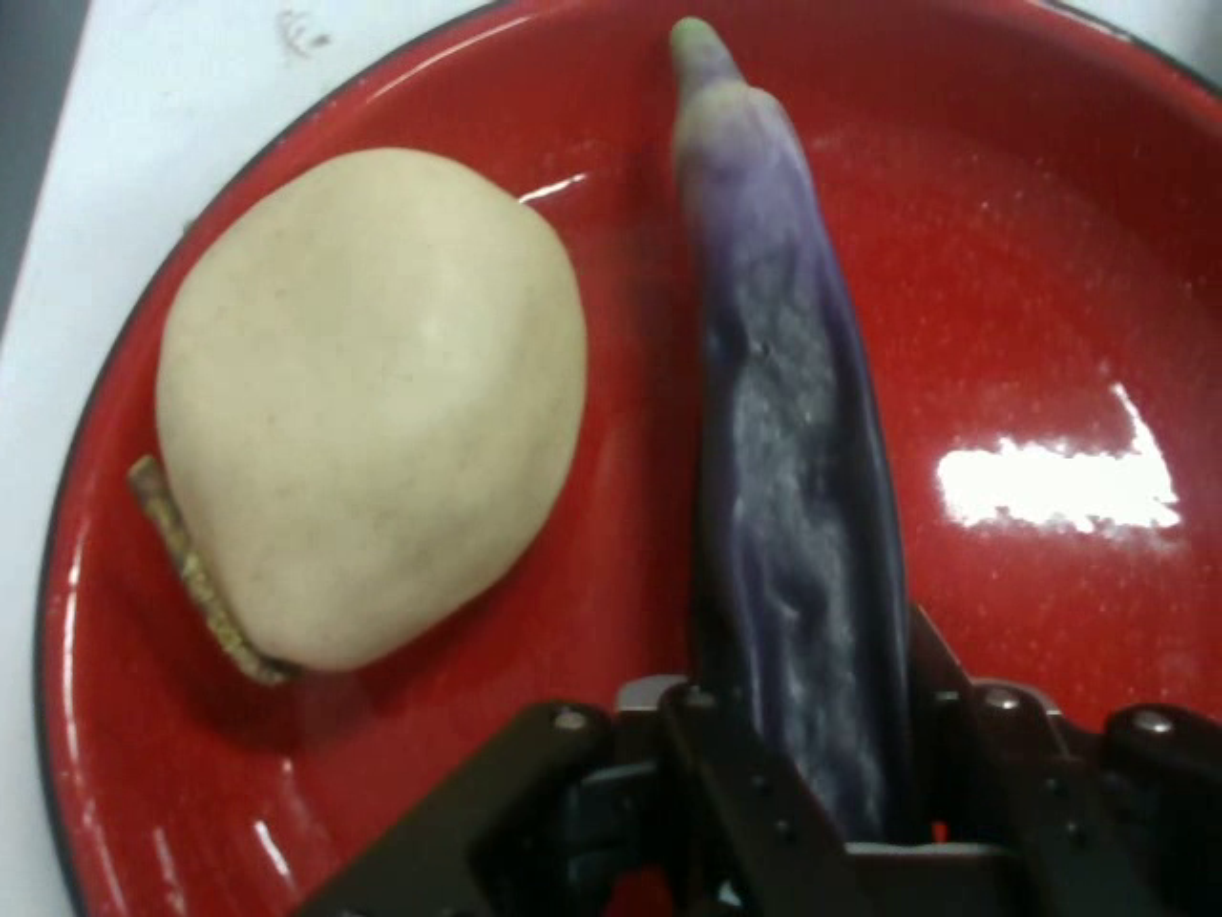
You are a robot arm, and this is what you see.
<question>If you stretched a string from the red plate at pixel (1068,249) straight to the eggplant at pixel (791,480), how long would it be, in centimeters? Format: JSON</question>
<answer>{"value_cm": 10.0}</answer>
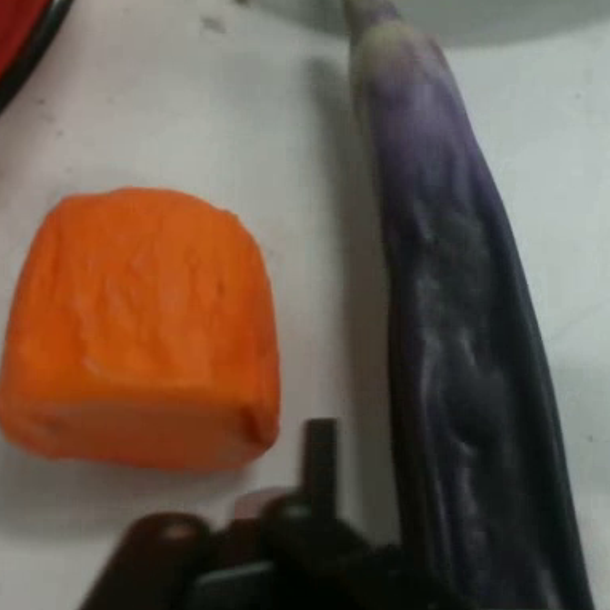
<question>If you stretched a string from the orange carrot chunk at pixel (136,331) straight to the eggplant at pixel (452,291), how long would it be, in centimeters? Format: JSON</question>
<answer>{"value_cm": 6.8}</answer>
